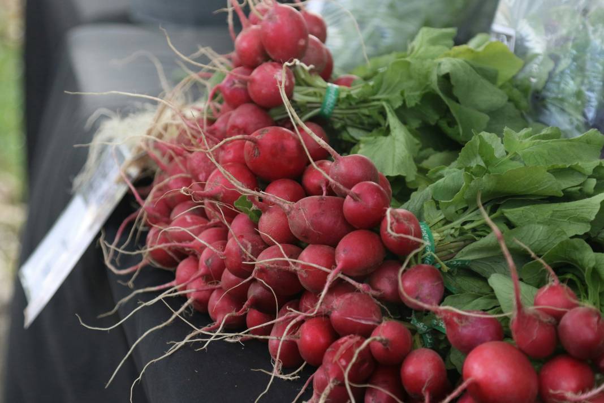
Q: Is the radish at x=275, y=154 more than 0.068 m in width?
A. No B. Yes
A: A. No
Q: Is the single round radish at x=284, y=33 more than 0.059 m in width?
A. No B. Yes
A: A. No
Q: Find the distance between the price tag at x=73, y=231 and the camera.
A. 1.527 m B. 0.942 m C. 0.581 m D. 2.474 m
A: C. 0.581 m
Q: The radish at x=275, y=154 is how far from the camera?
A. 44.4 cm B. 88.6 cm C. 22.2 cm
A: A. 44.4 cm
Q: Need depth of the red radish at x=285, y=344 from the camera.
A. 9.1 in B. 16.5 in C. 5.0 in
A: B. 16.5 in
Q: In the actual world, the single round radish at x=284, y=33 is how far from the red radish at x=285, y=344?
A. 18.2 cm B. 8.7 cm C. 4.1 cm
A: A. 18.2 cm
